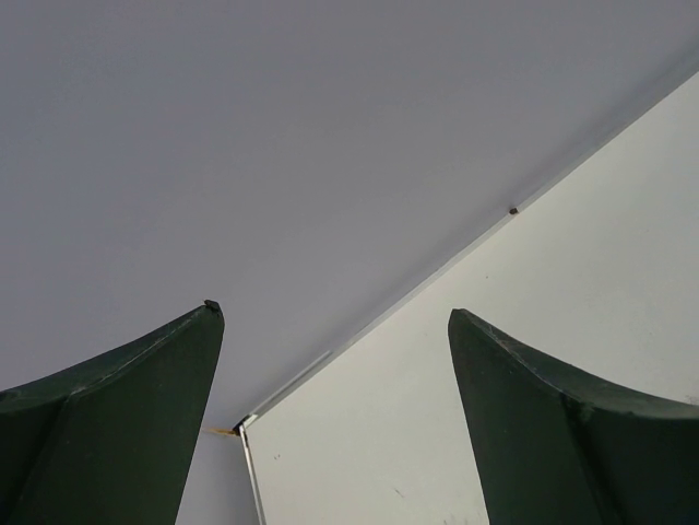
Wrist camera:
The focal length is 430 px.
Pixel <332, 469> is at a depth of 0.528m.
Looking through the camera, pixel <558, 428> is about 0.071m away.
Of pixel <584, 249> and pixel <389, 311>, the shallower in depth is pixel <584, 249>.
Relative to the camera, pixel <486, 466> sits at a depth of 0.109m.
